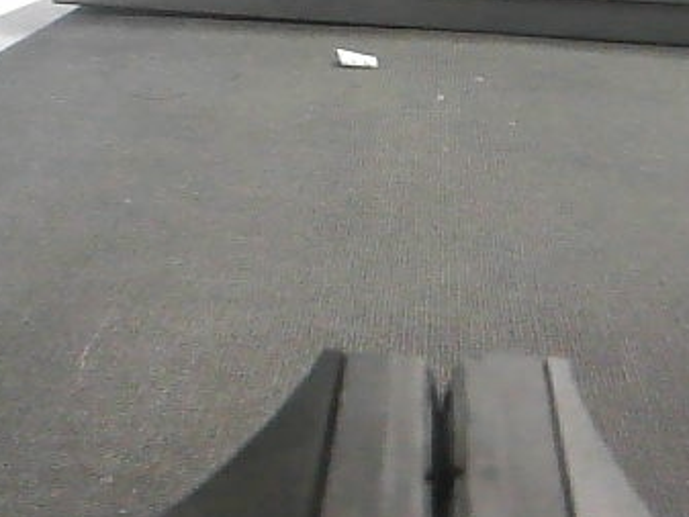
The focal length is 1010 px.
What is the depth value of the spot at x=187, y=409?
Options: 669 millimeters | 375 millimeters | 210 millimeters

375 millimeters

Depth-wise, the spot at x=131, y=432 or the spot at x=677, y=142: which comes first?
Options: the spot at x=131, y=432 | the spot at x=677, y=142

the spot at x=131, y=432

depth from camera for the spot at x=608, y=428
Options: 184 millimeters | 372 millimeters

372 millimeters

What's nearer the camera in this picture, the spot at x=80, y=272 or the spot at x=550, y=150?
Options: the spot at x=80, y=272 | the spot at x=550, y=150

the spot at x=80, y=272

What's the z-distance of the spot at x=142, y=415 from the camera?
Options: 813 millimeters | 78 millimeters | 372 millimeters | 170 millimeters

372 millimeters

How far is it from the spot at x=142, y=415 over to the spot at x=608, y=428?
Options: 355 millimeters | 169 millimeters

169 millimeters

